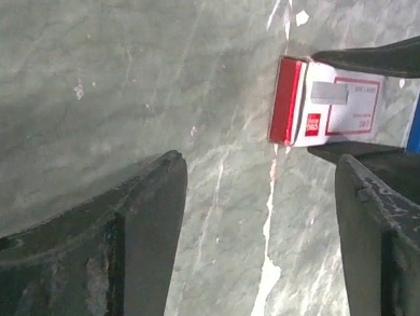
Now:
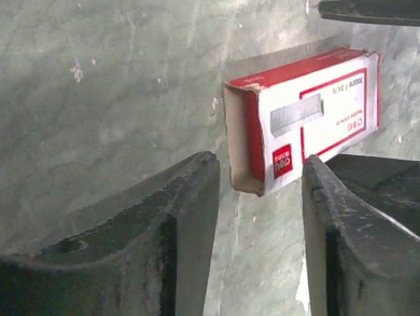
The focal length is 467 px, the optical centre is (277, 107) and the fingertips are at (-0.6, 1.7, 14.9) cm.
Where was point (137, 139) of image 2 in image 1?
[121, 154]
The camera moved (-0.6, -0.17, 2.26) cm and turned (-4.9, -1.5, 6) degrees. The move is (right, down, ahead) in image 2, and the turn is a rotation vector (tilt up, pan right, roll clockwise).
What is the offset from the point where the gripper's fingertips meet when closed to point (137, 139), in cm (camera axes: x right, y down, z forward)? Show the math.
Same point in image 1: (121, 154)
Lens distortion: small
With the camera's turn undone = (121, 154) rotated by (4.9, 1.5, -6) degrees = (139, 129)
Shift in y = 129 - 139 = -10 px
Pixels from centre = 129 - 107 = 22 px
Depth = (focal length · move down - pixels from centre · move ahead) / shift = (467 · (-0.17) - 22 · 2.26) / (-10) = (-79.39 - 49.72) / (-10) = -129.11 / (-10) = 12.9 cm
Right of the camera = (x - centre x) · depth / focal length = (137 - 277) · 12.9 / 467 = -3.9 cm
Down from the camera = (y - centre y) · depth / focal length = (139 - 107) · 12.9 / 467 = 0.9 cm
Offset = (right, down, depth) - fingertips = (-3.9, 0.9, 12.9) - (-0.6, 1.7, 14.9) = (-3.3, -0.8, -2.0) cm
Between the fingers? no
